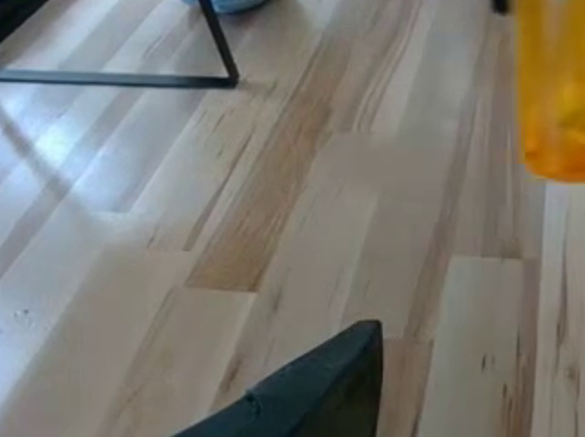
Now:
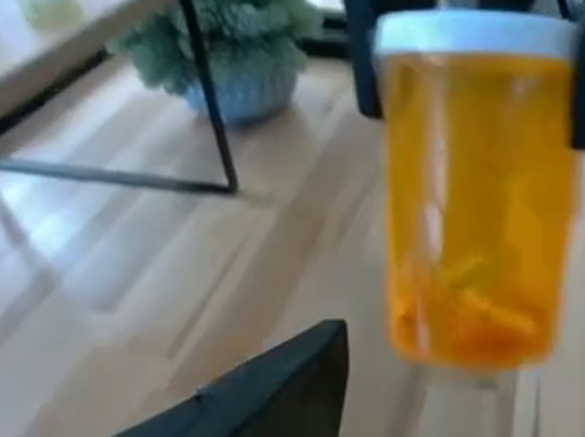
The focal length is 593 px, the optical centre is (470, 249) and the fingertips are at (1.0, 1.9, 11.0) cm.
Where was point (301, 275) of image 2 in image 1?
[312, 160]
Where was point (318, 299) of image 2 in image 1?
[331, 182]
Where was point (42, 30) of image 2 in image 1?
out of view
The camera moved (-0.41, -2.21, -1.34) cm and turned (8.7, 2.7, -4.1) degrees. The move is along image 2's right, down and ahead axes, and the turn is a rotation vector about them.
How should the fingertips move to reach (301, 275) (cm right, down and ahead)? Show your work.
Same point in image 1: (312, 160)
Lens distortion: small
With the camera's turn undone = (312, 160) rotated by (-8.7, -2.7, 4.1) degrees = (287, 238)
Disparity in y = 238 - 275 = -37 px
Pixels from centre = 238 - 249 = -11 px
Depth = (focal length · move down - pixels from centre · move ahead) / disparity = (593 · (-2.21) - (-11) · (-1.34)) / (-37) = (-1310.53 - 14.74) / (-37) = -1325.27 / (-37) = 35.8 cm
Right of the camera = (x - centre x) · depth / focal length = (301 - 470) · 35.8 / 593 = -10.2 cm
Down from the camera = (y - centre y) · depth / focal length = (275 - 249) · 35.8 / 593 = 1.6 cm
Offset = (right, down, depth) - fingertips = (-10.2, 1.6, 35.8) - (1.0, 1.9, 11.0) = (-11.2, -0.3, 24.8) cm
Would closing now pinch that exact spot? no
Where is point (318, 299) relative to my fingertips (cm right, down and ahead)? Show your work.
Same point in image 1: (331, 182)
Lens distortion: small
With the camera's turn undone = (331, 182) rotated by (-8.7, -2.7, 4.1) degrees = (304, 261)
Disparity in y = 261 - 299 = -38 px
Pixels from centre = 261 - 249 = 12 px
Depth = (focal length · move down - pixels from centre · move ahead) / disparity = (593 · (-2.21) - 12 · (-1.34)) / (-38) = (-1310.53 - (-16.08)) / (-38) = -1294.45 / (-38) = 34.1 cm
Right of the camera = (x - centre x) · depth / focal length = (318 - 470) · 34.1 / 593 = -8.7 cm
Down from the camera = (y - centre y) · depth / focal length = (299 - 249) · 34.1 / 593 = 2.9 cm
Offset = (right, down, depth) - fingertips = (-8.7, 2.9, 34.1) - (1.0, 1.9, 11.0) = (-9.7, 1.0, 23.1) cm
Would closing now pinch that exact spot? no
